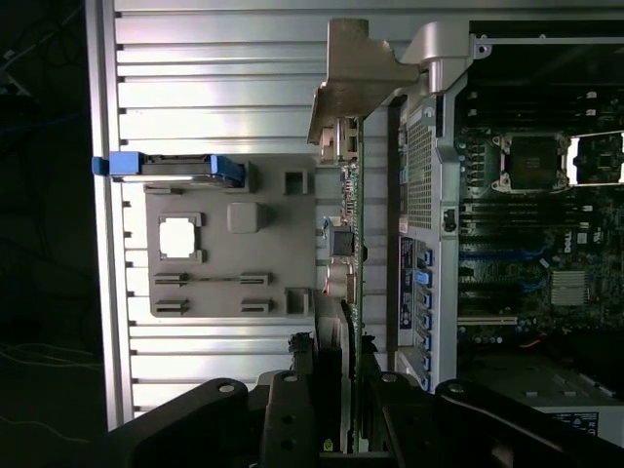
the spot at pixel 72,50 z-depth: 133 cm.
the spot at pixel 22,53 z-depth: 134 cm.
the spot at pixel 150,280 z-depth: 50 cm.
